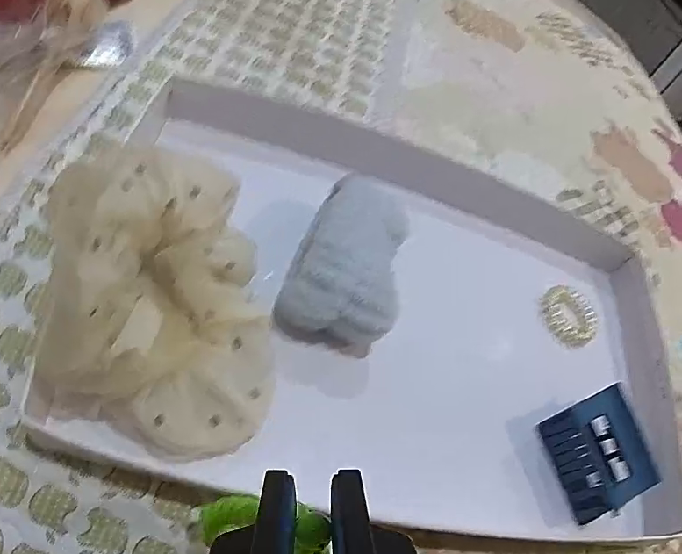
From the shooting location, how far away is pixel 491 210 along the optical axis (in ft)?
1.13

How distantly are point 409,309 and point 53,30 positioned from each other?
0.27 m

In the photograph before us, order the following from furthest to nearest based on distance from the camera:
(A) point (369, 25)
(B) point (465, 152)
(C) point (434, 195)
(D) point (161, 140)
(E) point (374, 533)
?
(A) point (369, 25)
(B) point (465, 152)
(C) point (434, 195)
(D) point (161, 140)
(E) point (374, 533)

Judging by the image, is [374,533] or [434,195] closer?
[374,533]

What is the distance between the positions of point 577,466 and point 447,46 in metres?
0.40

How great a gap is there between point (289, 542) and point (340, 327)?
5.97 inches

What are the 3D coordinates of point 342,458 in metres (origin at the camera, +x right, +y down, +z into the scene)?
(0.001, 0.079, 0.227)

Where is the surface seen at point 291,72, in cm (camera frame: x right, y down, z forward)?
(-3.4, -15.0, 37.3)

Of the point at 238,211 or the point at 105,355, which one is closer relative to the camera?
the point at 105,355

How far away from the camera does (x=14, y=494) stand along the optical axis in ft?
0.56

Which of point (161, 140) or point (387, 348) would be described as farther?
point (161, 140)

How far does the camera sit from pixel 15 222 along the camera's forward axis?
232 mm

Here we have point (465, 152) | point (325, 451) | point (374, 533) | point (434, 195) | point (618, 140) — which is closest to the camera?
point (374, 533)

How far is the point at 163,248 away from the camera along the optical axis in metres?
0.20

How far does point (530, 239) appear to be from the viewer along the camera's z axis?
359mm

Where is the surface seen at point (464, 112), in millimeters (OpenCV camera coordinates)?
(102, -137, 426)

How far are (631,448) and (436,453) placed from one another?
0.12m

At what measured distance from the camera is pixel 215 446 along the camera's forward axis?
0.20 metres

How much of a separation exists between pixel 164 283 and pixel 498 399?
0.18 meters

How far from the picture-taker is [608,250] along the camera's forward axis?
1.183ft

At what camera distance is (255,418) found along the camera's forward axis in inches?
8.29

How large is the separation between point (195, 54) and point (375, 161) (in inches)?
6.00

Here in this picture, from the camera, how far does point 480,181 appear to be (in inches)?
13.04
